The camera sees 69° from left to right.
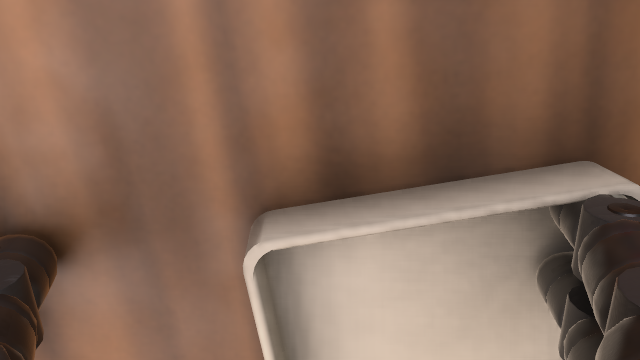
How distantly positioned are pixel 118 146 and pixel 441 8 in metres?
0.090

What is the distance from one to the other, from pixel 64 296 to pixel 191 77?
77 millimetres

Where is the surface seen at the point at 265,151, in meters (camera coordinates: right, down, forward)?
(-0.015, -0.008, 0.124)

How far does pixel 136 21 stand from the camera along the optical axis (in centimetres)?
11.1

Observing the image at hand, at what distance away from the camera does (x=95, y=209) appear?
128 millimetres

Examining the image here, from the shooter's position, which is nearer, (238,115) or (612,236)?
(612,236)

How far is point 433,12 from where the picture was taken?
0.114m

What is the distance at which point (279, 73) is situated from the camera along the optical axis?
11.7 centimetres

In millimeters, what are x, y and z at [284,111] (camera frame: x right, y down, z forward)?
(-9, -18, 121)

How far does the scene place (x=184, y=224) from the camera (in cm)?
13.0

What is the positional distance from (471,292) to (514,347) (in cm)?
2.7

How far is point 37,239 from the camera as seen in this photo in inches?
4.87

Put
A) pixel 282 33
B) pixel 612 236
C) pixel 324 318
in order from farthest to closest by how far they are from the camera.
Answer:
pixel 324 318, pixel 282 33, pixel 612 236

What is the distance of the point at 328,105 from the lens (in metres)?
0.121

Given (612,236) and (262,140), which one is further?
(262,140)

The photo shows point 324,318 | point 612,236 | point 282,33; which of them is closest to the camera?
point 612,236

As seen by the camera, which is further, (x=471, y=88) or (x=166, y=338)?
(x=166, y=338)

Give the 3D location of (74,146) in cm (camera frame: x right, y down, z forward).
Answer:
(-6.4, -0.9, 12.1)

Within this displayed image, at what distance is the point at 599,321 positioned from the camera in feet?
0.265

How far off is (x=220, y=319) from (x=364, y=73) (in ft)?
0.279

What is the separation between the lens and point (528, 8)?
0.115 metres

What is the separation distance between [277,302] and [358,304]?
24mm

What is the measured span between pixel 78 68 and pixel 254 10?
4.6 cm
